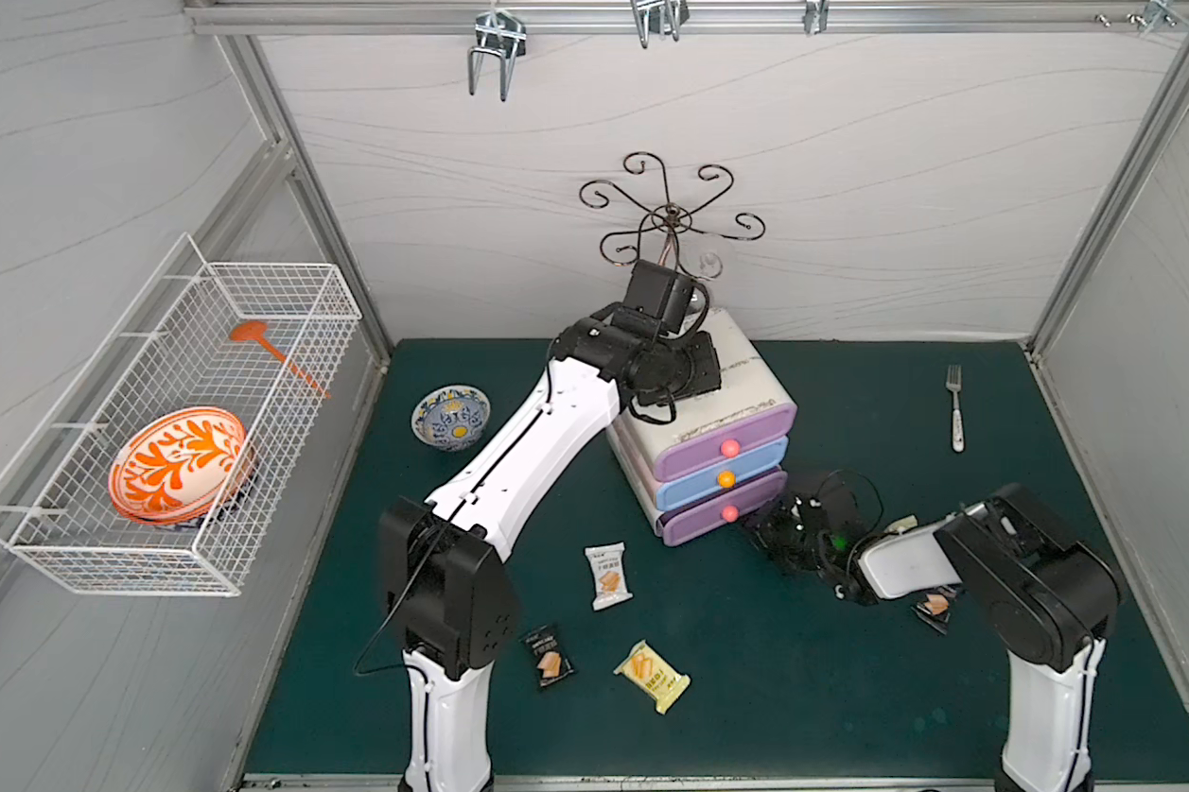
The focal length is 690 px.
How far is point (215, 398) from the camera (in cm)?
73.7
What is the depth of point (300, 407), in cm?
69.4
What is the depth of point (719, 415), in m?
0.846
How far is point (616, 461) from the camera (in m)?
1.045
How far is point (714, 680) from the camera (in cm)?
85.0
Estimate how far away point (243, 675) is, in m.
0.859
